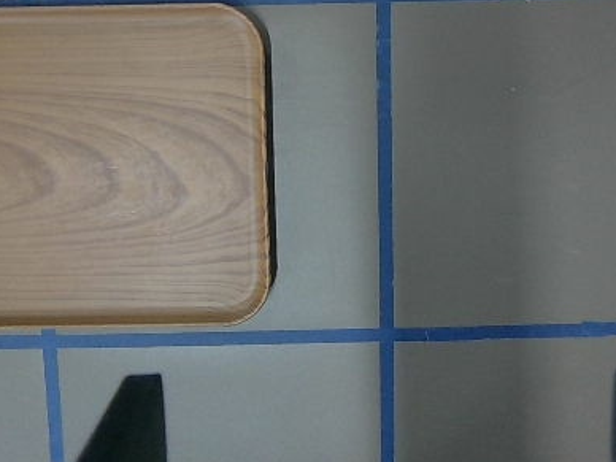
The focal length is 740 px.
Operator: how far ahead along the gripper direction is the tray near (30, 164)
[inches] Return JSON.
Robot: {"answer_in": 13.8}
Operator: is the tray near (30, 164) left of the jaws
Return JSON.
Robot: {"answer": true}
